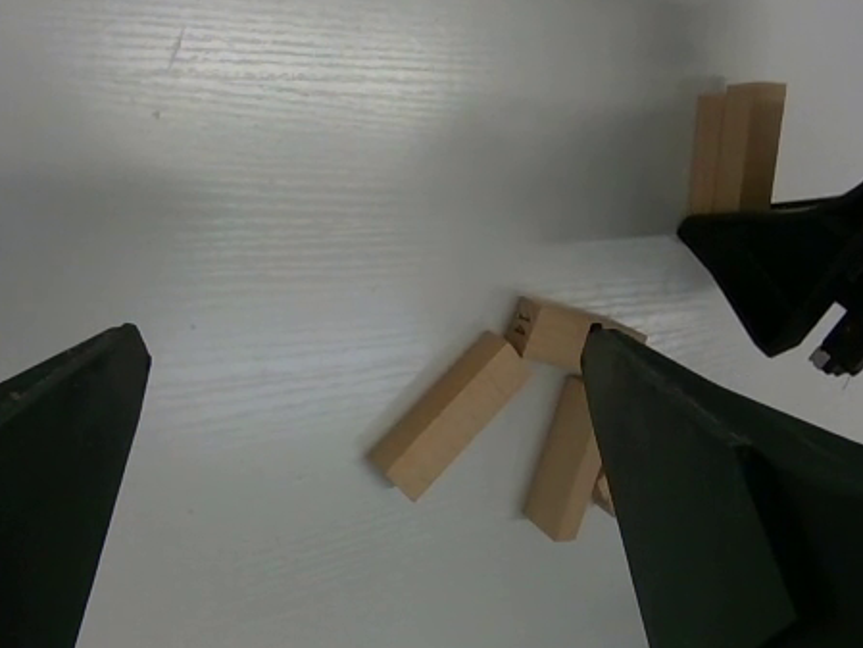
- If the camera rolled a full turn around its lens axis, which side of the image would the single block near (x=733, y=145) be on, right or left?
= right
- Suppose the single block near (x=733, y=145) leans over sideways onto the loose wood blocks. Which side of the single block near (x=733, y=145) should be propped, left or right, camera's view?
= left
- A horizontal line sweeps down the photo from the top edge. Which of the single block near (x=733, y=145) or the loose wood blocks does it touch first?
= the single block
- Ranked by vertical place in the image, with rank 1 nearest the top edge, which of the loose wood blocks or the single block near (x=733, y=145) has the higher-numbered rank?
= the loose wood blocks
